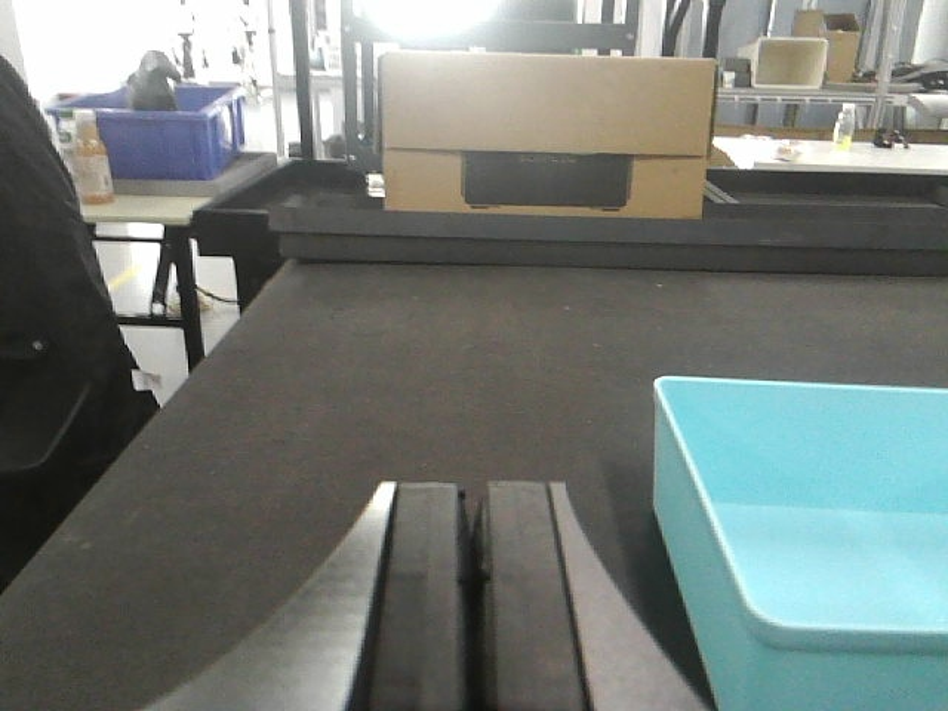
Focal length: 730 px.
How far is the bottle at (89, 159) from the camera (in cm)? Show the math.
Real size ≈ 17.5 cm
Edge pixels: (81, 109), (97, 203)
Size in the image = sqrt((97 - 81)^2 + (203 - 109)^2) = 95 px
Depth = focal length * real size / size in the image = 730 * 17.5 / 95 = 134.5 cm
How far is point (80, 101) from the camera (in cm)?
152.4
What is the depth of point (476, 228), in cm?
98.5
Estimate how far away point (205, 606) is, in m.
0.43
